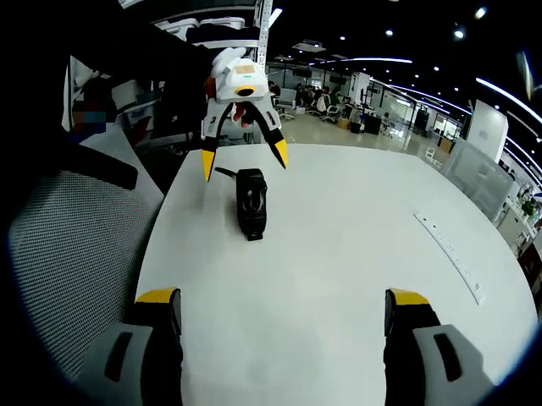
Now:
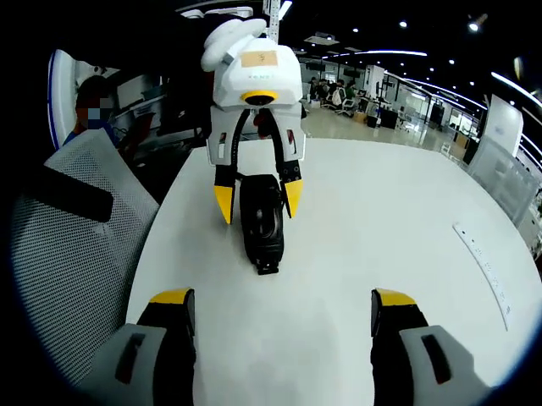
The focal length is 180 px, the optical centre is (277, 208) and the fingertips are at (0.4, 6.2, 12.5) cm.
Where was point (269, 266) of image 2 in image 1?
[256, 233]
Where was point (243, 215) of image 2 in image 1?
[238, 198]
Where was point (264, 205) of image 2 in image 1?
[253, 188]
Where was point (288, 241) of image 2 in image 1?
[270, 219]
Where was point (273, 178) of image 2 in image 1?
[259, 170]
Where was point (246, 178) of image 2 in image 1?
[241, 170]
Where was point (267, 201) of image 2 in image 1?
[255, 185]
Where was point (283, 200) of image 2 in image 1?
[266, 187]
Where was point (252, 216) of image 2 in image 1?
[244, 195]
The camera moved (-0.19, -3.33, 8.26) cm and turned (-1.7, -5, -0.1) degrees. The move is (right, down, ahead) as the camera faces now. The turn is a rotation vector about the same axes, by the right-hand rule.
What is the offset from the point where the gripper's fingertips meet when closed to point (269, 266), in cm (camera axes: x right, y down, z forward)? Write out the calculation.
Same point in image 1: (256, 233)
Lens distortion: small
Without the rotation = (256, 233) rotated by (1.7, 5, 0.1) degrees = (272, 227)
Disparity in y = 227 - 266 = -39 px
Pixels from centre = 227 - 208 = 19 px
Depth = (focal length * move down - pixels from centre * move ahead) / disparity = (180 * (-3.33) - 19 * 8.26) / (-39) = (-599.4 - 156.94) / (-39) = -756.34 / (-39) = 19.4 cm
Right of the camera ~ -0.9 cm
Down from the camera ~ 6.5 cm
From the fingertips = (right, down, depth) - fingertips = (-0.9, 6.5, 19.4) - (0.4, 6.2, 12.5) = (-1.3, 0.3, 6.9) cm
Would closing now pinch that exact spot? no
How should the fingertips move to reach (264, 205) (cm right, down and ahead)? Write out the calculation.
Same point in image 1: (253, 188)
Lens distortion: small
Without the rotation = (253, 188) rotated by (1.7, 5, 0.1) degrees = (269, 183)
Disparity in y = 183 - 205 = -22 px
Pixels from centre = 183 - 208 = -25 px
Depth = (focal length * move down - pixels from centre * move ahead) / disparity = (180 * (-3.33) - (-25) * 8.26) / (-22) = (-599.4 - (-206.5)) / (-22) = -392.9 / (-22) = 17.9 cm
Right of the camera = (x - centre x) * depth / focal length = (264 - 277) * 17.9 / 180 = -1.3 cm
Down from the camera = (y - centre y) * depth / focal length = (205 - 208) * 17.9 / 180 = -0.3 cm
From the fingertips = (right, down, depth) - fingertips = (-1.3, -0.3, 17.9) - (0.4, 6.2, 12.5) = (-1.7, -6.5, 5.4) cm
Would closing now pinch that exact spot? no
